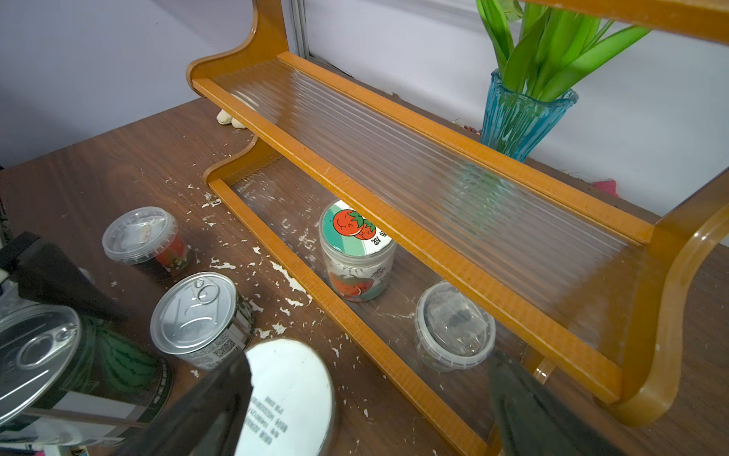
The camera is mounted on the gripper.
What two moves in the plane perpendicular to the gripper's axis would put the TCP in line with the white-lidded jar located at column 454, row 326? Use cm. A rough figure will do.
To center the white-lidded jar located at column 454, row 326 on the tool axis, the gripper moves 8 cm right and 9 cm down.
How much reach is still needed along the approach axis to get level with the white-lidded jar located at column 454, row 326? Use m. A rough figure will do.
The approach depth from the fingertips to the white-lidded jar located at column 454, row 326 is about 0.10 m.
